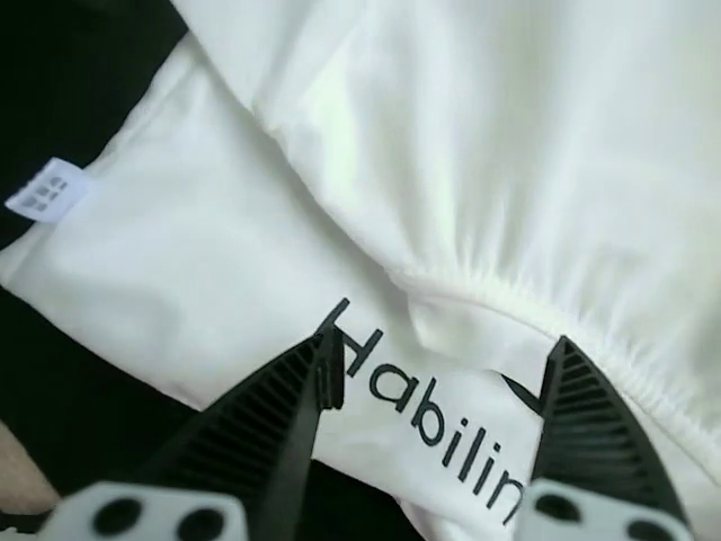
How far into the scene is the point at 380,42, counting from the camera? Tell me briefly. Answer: Around 171 millimetres.
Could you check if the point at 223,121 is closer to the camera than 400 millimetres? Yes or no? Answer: yes
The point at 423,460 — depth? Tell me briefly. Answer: Estimated at 191 millimetres.
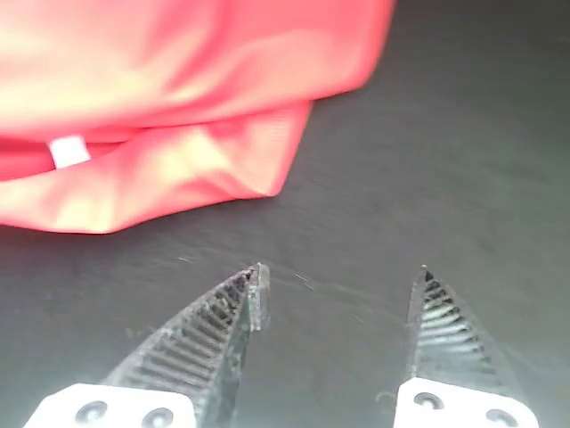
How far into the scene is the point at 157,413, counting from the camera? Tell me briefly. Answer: Around 75 millimetres.
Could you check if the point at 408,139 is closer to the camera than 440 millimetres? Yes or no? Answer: yes
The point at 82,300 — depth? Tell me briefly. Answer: Estimated at 247 millimetres.
